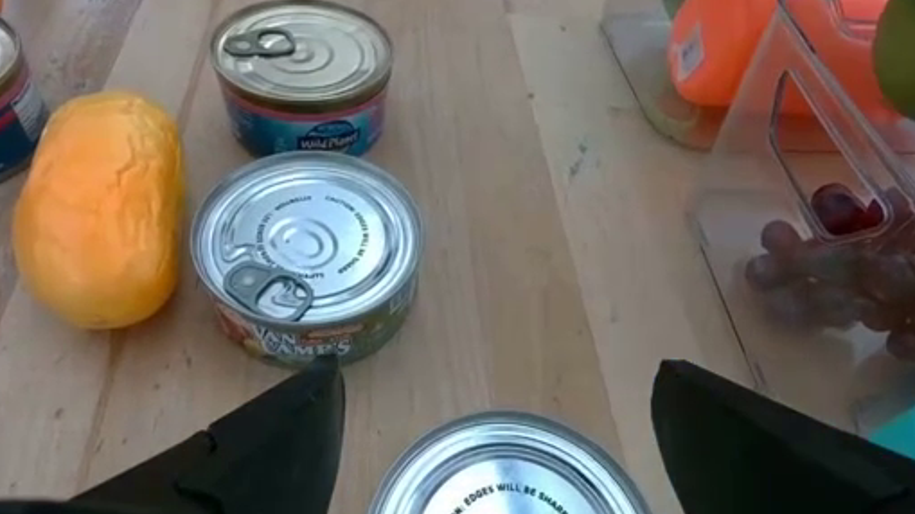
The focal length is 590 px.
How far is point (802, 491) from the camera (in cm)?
6.7
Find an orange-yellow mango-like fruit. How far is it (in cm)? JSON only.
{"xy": [99, 209], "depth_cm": 20.2}
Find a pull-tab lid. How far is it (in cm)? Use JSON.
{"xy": [302, 51], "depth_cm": 27.5}
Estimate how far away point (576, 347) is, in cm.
24.3
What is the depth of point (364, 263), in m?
0.212
